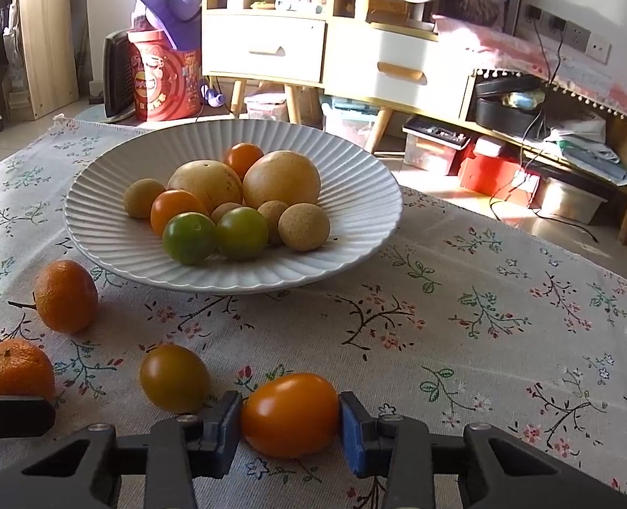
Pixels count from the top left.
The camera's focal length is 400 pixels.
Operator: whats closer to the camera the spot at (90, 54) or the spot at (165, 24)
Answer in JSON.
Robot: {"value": "spot at (165, 24)"}
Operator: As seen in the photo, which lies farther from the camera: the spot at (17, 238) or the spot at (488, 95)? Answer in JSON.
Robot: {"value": "spot at (488, 95)"}
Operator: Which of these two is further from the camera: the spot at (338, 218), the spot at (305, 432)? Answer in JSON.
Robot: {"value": "spot at (338, 218)"}
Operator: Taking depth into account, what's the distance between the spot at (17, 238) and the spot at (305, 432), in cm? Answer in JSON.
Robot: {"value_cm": 24.7}
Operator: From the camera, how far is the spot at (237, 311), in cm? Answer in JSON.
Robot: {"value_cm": 19.9}
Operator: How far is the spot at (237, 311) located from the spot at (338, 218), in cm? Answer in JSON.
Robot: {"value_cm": 8.8}
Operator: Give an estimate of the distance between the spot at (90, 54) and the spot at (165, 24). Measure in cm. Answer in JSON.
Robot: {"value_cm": 73.1}
